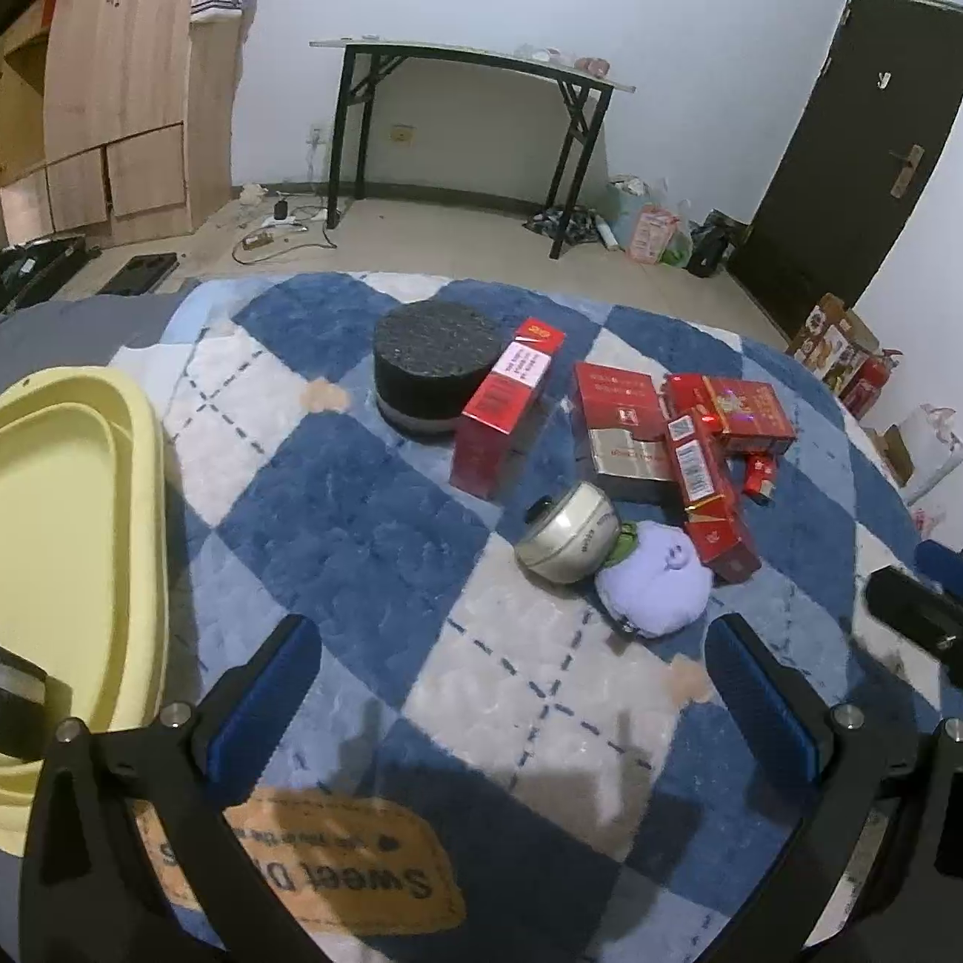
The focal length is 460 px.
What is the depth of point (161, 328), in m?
0.256
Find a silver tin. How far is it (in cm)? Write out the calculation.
Position in the image: (566, 532)
Edges: (519, 566), (615, 511)
Apparent size = √((615 - 519)² + (566 - 511)²) = 111 px
Physical size ≈ 5.2 cm
Distance from the camera = focal length × physical size / apparent size = 460 × 5.2 / 111 = 21.5 cm
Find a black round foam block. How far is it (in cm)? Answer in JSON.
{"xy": [436, 367], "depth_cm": 21.5}
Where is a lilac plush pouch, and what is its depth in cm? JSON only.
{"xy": [653, 582], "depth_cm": 20.2}
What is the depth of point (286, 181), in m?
1.464
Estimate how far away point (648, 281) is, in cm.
161.1
